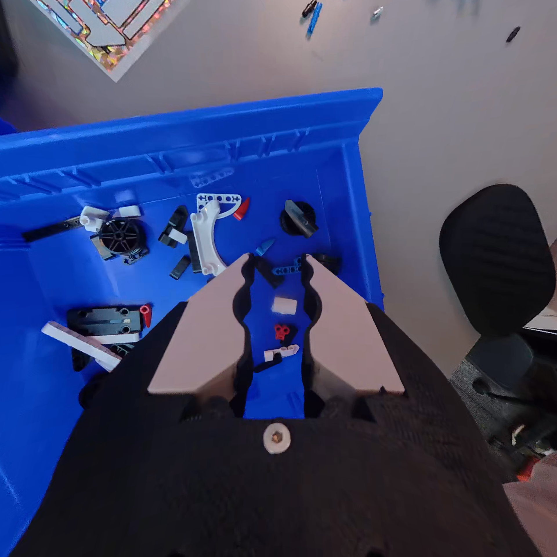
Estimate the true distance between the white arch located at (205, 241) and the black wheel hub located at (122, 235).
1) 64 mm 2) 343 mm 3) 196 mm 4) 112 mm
1) 64 mm
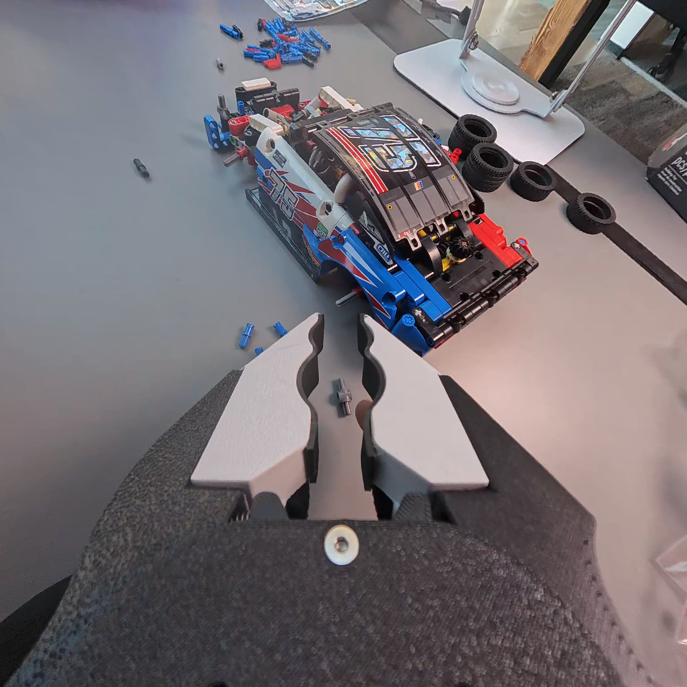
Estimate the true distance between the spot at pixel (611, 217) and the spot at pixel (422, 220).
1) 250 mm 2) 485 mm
1) 250 mm
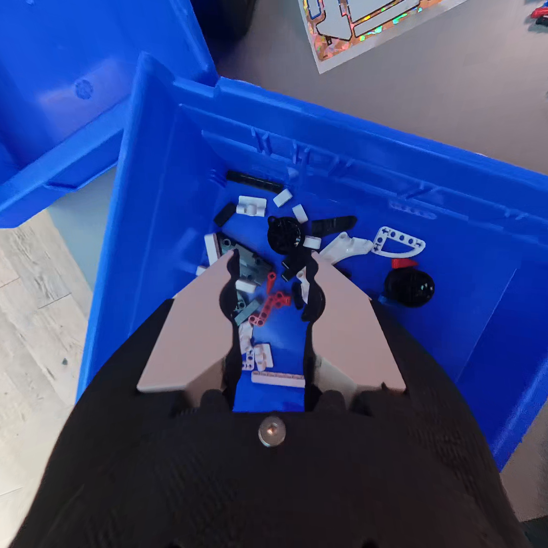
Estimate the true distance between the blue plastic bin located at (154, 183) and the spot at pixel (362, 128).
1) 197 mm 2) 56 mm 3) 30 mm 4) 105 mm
4) 105 mm
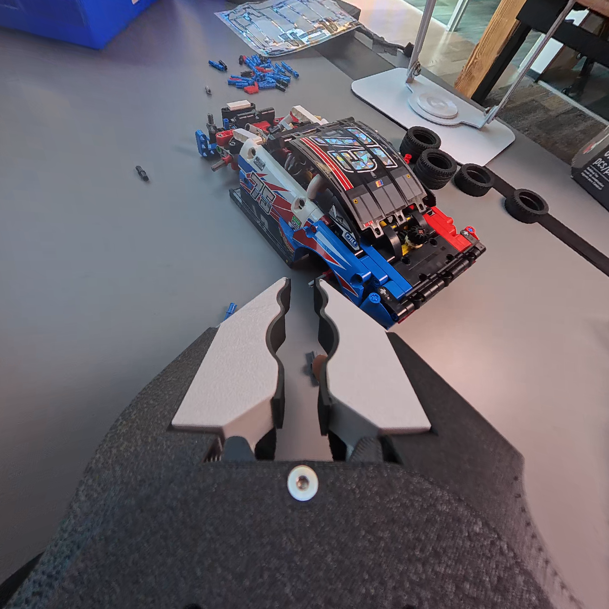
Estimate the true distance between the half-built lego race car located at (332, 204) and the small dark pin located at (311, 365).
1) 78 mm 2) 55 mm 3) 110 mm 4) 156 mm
3) 110 mm
